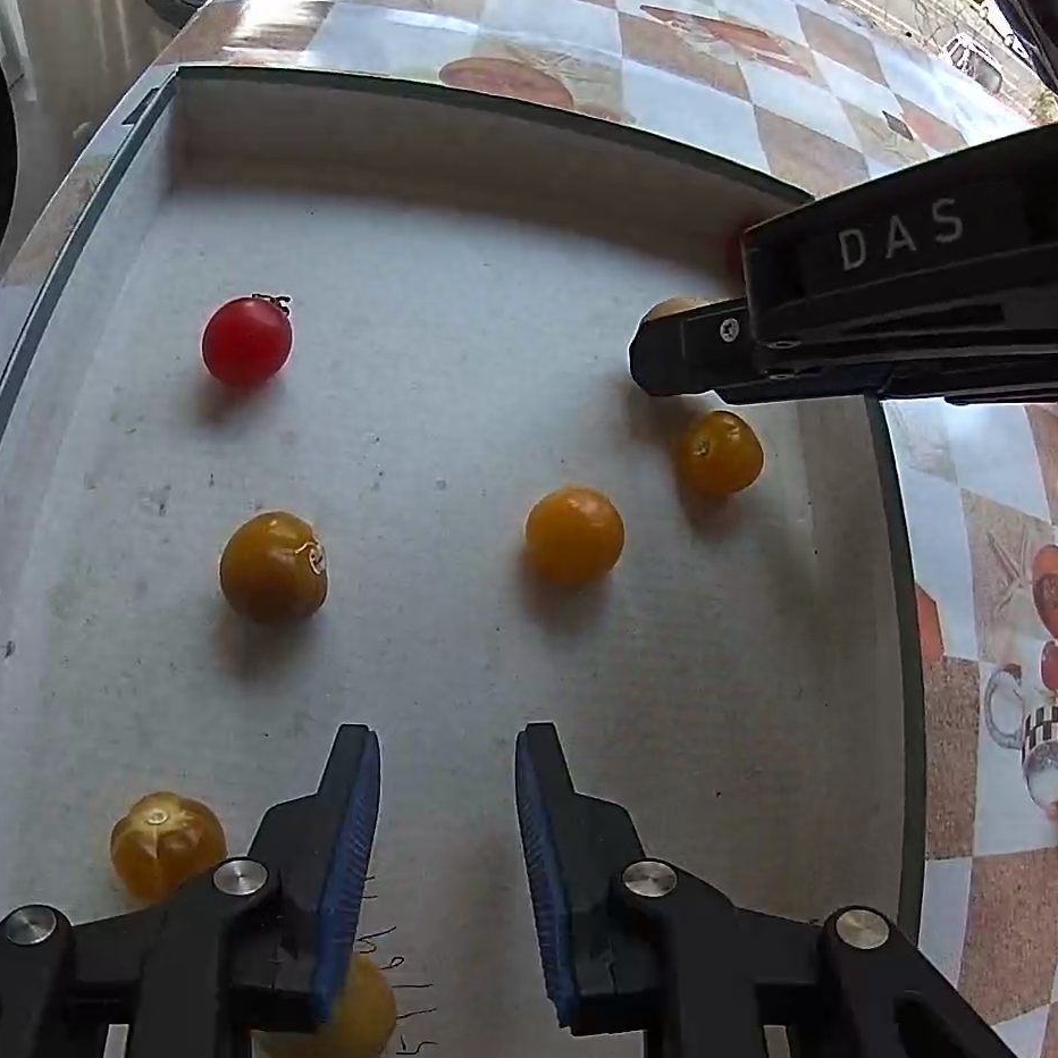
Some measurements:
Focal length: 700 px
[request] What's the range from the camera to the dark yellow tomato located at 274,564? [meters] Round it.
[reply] The dark yellow tomato located at 274,564 sits about 0.13 m away.
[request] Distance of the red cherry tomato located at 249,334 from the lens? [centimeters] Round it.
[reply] I'd estimate 15 cm.
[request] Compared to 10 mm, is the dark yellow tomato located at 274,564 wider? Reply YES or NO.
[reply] YES
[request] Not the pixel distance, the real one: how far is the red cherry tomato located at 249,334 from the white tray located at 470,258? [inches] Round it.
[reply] Close to 3 in.
